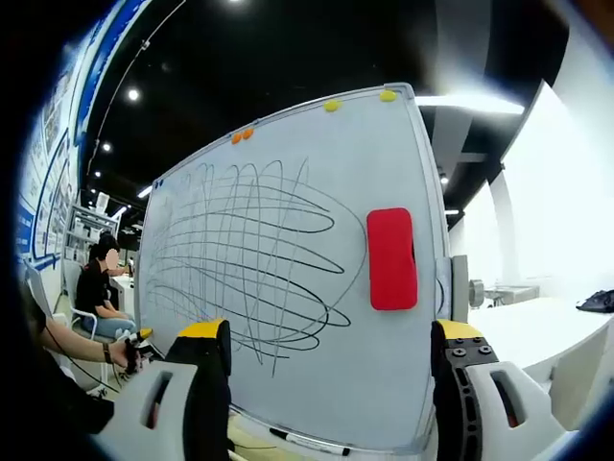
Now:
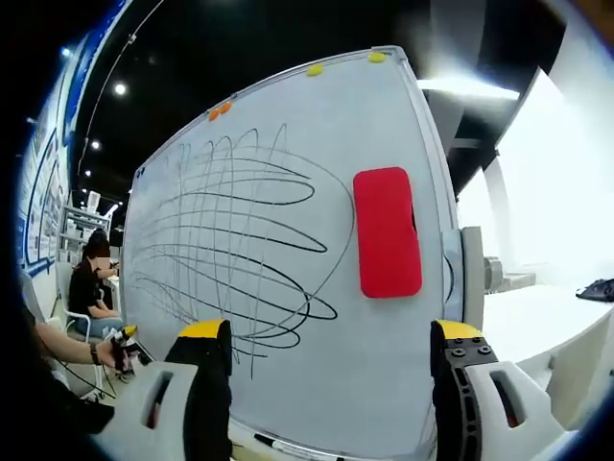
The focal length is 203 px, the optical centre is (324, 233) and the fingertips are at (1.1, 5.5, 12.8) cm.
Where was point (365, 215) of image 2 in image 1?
[375, 246]
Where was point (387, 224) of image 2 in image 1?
[392, 254]
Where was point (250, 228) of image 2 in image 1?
[278, 250]
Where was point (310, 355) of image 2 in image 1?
[326, 357]
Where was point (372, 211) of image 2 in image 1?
[381, 243]
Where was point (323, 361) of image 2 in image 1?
[338, 361]
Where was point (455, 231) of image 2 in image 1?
[446, 259]
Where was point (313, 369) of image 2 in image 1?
[328, 368]
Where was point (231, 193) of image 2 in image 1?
[258, 218]
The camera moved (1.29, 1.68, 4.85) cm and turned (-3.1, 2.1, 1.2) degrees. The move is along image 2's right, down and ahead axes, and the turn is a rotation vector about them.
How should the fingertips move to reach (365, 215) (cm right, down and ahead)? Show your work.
In image 1: (375, 246)
Lens distortion: small
Corrected for the turn = (375, 246) rotated by (3.1, -2.1, -1.2) degrees = (367, 234)
Shift in y = 234 − 215 = 19 px
Pixels from centre = 234 − 233 = 1 px
Depth = (focal length × move down − pixels from centre × move ahead) ÷ shift = (203 × 1.68 − 1 × 4.85) ÷ 19 = (341.04 − 4.85) ÷ 19 = 336.19 ÷ 19 = 17.7 cm
Right of the camera = (x − centre x) × depth ÷ focal length = (365 − 324) × 17.7 ÷ 203 = 3.6 cm
Down from the camera = (y − centre y) × depth ÷ focal length = (215 − 233) × 17.7 ÷ 203 = -1.6 cm
Offset = (right, down, depth) − fingertips = (3.6, -1.6, 17.7) − (1.1, 5.5, 12.8) = (2.5, -7.1, 4.9) cm
Would closing now pinch that exact spot? no
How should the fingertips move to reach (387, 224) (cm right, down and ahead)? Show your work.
In image 1: (392, 254)
Lens distortion: too large to triangulate
Depth by eye ≈ 16.6 cm
Right of the camera ≈ 5.4 cm
Down from the camera ≈ -0.7 cm
Offset = (right, down, depth) − fingertips = (5.4, -0.7, 16.6) − (1.1, 5.5, 12.8) = (4.3, -6.2, 3.8) cm
Would closing now pinch that exact spot? no
